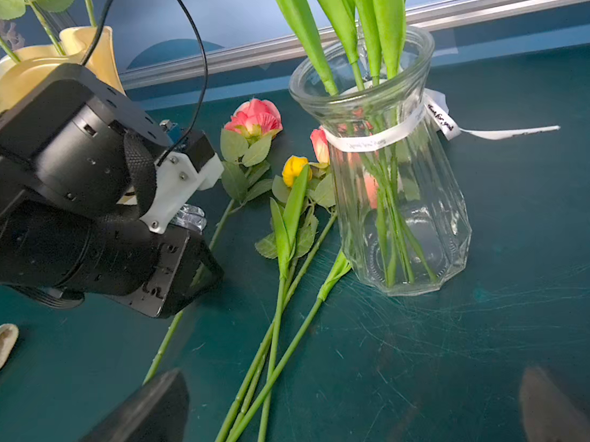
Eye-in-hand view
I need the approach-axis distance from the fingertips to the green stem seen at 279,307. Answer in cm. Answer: Something like 19.0 centimeters.
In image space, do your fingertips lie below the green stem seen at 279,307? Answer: Yes.
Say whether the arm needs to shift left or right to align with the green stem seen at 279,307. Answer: Going by the photo, left.
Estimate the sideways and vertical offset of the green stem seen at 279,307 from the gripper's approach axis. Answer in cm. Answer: The gripper should go 6.3 centimeters to the left and 14.9 centimeters down.
